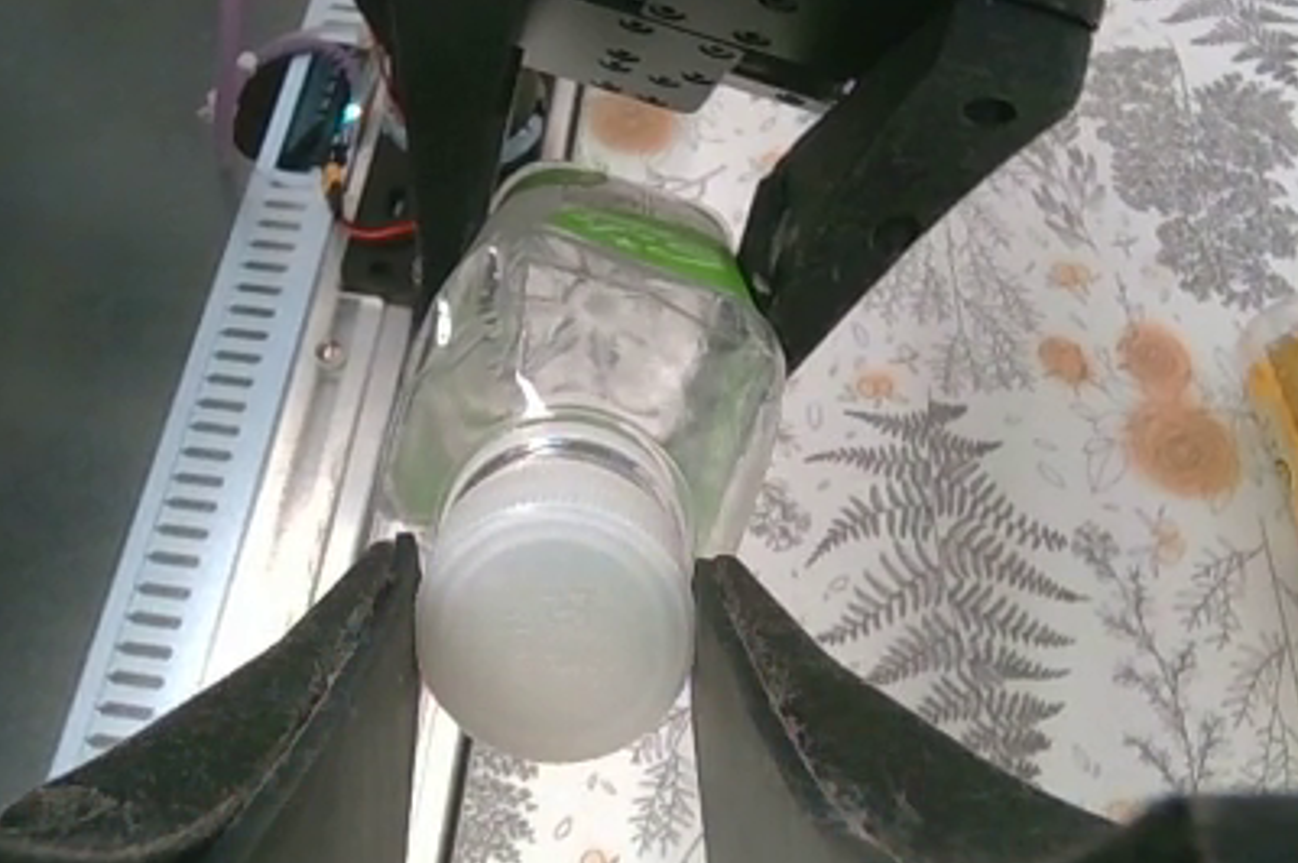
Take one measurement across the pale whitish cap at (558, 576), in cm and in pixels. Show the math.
True size: about 3.5 cm
Opposite edges: (544, 761), (568, 460)
Size in pixels = sqrt((568 - 544)^2 + (761 - 460)^2) = 302 px
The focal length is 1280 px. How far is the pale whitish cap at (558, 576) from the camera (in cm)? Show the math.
Depth = focal length * true size / size in pixels = 1280 * 3.5 / 302 = 14.8 cm
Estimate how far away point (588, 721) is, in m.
0.14
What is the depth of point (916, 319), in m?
0.52
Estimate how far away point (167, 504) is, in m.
0.46
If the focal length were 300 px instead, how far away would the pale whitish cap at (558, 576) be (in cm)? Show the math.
Depth = focal length * true size / size in pixels = 300 * 3.5 / 302 = 3.5 cm
